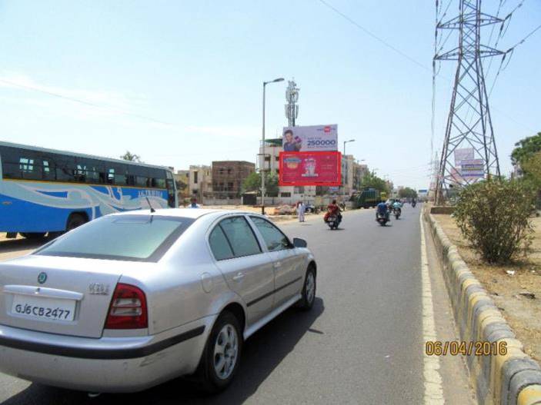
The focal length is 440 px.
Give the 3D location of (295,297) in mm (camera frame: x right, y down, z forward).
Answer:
(318, 1195, 5480)

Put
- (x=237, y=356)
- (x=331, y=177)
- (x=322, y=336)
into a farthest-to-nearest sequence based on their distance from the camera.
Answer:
(x=331, y=177) → (x=322, y=336) → (x=237, y=356)

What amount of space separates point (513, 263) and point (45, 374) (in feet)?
28.3

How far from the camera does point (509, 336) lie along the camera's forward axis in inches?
122

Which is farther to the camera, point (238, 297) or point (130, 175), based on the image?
point (130, 175)

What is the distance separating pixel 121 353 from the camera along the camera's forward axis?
2.77 meters

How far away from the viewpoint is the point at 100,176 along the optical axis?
1654 centimetres

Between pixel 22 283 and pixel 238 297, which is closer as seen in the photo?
pixel 22 283

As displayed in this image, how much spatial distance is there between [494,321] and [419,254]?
31.1ft

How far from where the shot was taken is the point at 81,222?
616 inches

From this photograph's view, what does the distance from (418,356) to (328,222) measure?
58.8 ft

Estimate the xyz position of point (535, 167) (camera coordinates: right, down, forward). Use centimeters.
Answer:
(2013, -263, 3326)

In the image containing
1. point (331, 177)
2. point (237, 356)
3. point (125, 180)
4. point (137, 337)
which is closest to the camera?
point (137, 337)

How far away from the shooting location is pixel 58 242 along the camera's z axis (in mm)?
3767

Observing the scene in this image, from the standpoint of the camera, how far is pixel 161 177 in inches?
802

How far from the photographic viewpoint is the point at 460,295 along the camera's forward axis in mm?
5232

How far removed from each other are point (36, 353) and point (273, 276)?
7.69 ft

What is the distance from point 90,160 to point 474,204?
13.1 meters

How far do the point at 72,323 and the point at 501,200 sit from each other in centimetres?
798

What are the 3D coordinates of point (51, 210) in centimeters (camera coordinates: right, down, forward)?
(-707, 25, 1412)

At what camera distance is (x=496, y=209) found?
8426mm

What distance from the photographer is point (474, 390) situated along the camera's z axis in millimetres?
3622
